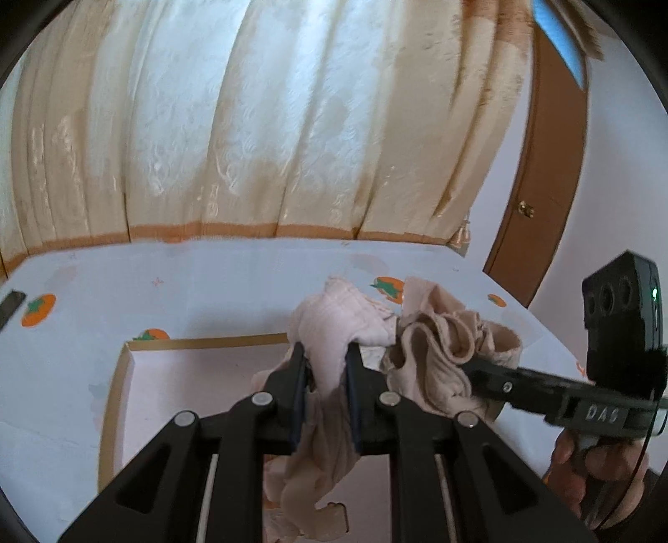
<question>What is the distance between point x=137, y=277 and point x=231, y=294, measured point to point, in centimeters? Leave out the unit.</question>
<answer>16.9</answer>
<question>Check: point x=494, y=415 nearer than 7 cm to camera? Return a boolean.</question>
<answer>false</answer>
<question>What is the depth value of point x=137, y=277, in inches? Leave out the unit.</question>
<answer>12.8</answer>
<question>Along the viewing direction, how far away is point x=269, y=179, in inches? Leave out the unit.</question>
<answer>17.7</answer>
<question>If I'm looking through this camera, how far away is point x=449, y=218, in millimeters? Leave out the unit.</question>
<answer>630</answer>
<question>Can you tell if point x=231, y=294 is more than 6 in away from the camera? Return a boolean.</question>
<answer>true</answer>
